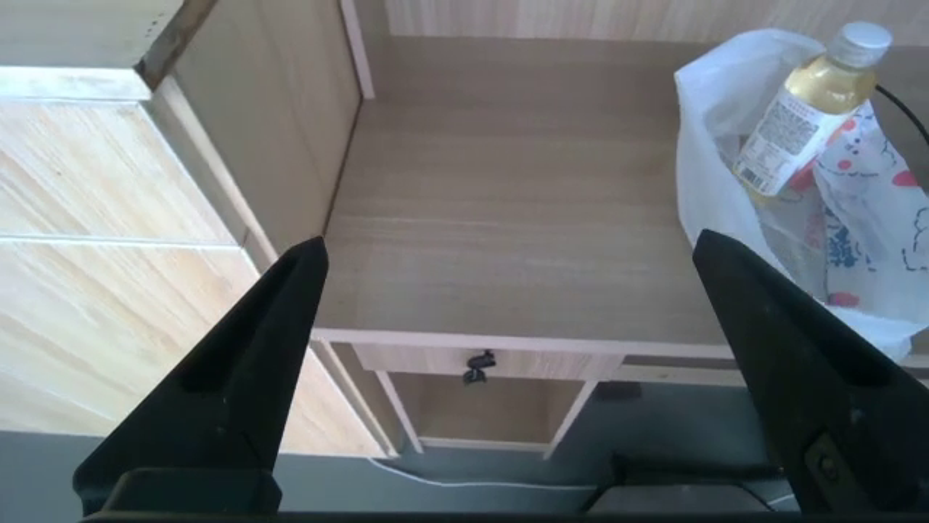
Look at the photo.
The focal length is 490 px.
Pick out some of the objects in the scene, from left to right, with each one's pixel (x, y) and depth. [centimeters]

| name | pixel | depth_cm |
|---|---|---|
| light wooden cabinet | [489, 186] | 53.4 |
| plastic bottle | [825, 90] | 41.4 |
| white plastic bag | [851, 228] | 46.4 |

